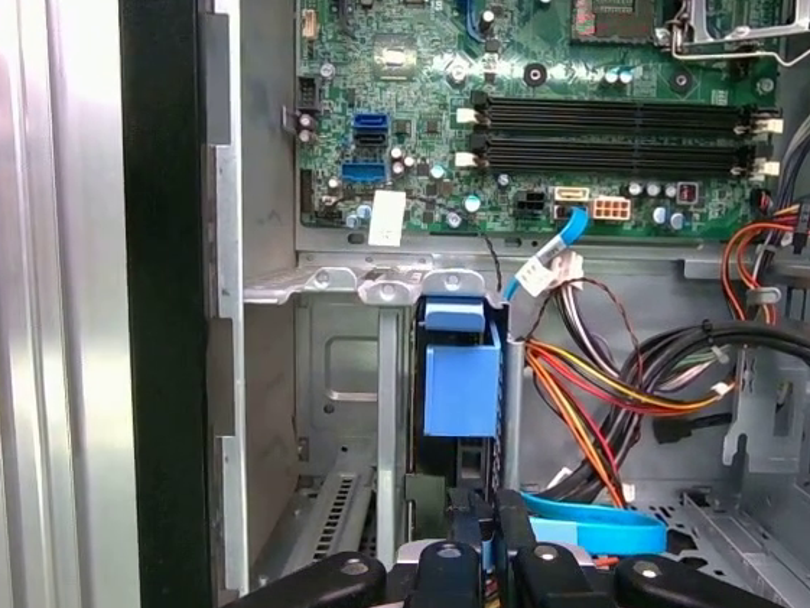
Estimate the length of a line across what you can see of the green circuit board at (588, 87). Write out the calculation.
Actual size ≈ 24.3 cm
Edge pixels: (300, 83), (774, 90)
Size in pixels = √((774 − 300)² + (90 − 83)²) = 474 px
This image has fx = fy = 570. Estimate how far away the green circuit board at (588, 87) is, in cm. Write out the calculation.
Depth = focal length × actual size ÷ size in pixels = 570 × 24.3 ÷ 474 = 29.2 cm
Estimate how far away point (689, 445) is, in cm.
33.1
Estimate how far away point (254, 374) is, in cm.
24.5
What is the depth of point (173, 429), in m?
0.148
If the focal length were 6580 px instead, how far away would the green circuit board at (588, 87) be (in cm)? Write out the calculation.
Depth = focal length × actual size ÷ size in pixels = 6580 × 24.3 ÷ 474 = 337.3 cm
